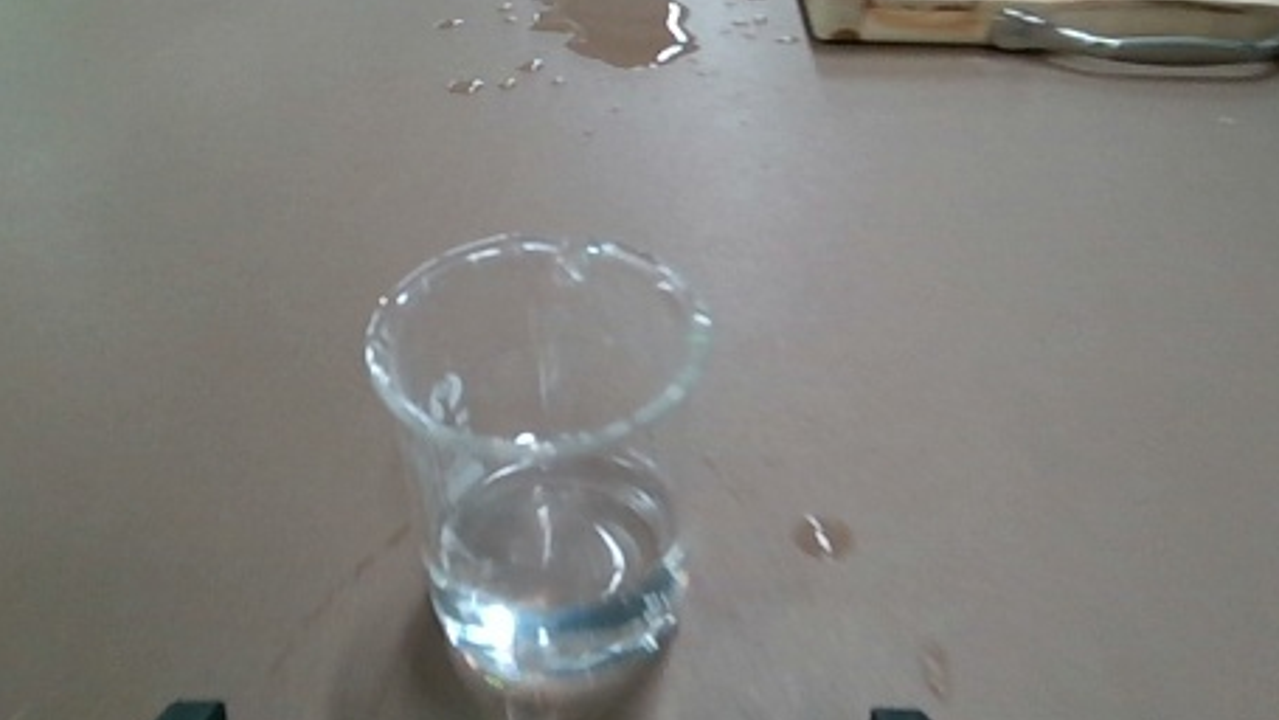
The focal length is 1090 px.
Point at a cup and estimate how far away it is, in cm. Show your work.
Location: (532, 361)
Edges: (403, 450), (680, 478)
Size in pixels = √((680 − 403)² + (478 − 450)²) = 278 px
True size ≈ 5.6 cm
Distance from the camera = focal length × true size / size in pixels = 1090 × 5.6 / 278 = 22.0 cm
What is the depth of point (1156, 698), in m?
0.17
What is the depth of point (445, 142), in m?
0.33
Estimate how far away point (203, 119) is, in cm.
33.7
